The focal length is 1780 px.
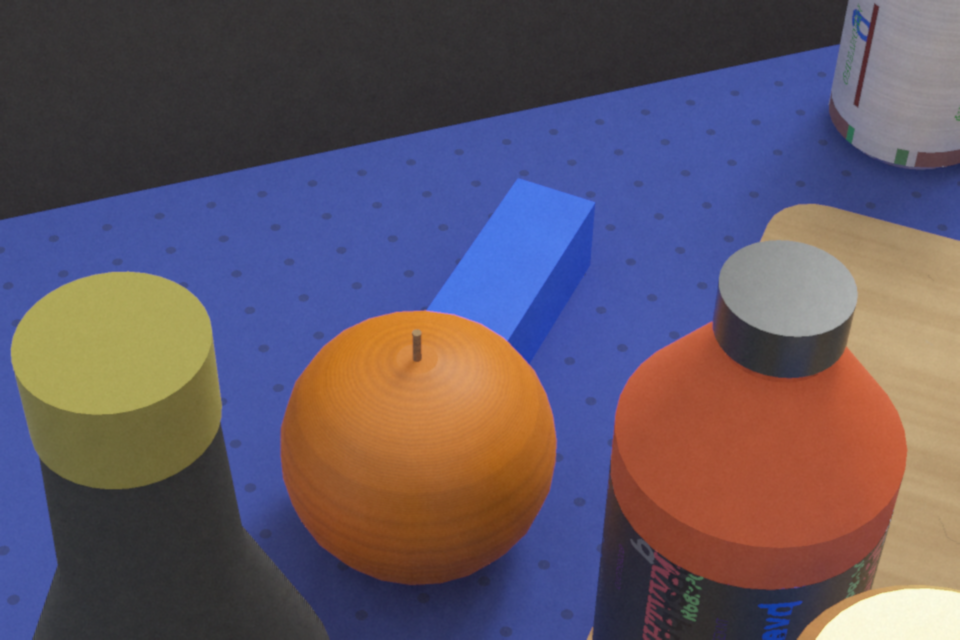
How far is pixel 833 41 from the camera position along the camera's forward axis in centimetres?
89.3

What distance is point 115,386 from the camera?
0.262 meters

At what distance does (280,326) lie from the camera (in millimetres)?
595

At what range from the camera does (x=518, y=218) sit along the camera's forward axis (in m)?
0.591

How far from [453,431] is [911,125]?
0.249m

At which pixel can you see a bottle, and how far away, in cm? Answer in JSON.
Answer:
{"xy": [750, 463], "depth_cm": 39.3}

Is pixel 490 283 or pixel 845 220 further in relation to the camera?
pixel 845 220

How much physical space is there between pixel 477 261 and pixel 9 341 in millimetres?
157

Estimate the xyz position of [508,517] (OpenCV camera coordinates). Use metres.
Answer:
(0.008, 0.054, 0.486)

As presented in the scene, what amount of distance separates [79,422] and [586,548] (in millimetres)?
291

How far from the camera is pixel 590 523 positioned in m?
0.538

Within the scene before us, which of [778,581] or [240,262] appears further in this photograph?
[240,262]

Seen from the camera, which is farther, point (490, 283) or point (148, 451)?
point (490, 283)

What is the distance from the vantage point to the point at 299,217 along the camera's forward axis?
0.633 metres

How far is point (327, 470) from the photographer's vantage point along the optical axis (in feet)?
1.573

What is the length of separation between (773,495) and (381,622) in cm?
15.8

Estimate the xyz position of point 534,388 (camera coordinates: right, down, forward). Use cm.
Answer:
(1.5, 1.9, 49.8)

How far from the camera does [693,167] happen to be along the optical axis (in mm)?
656
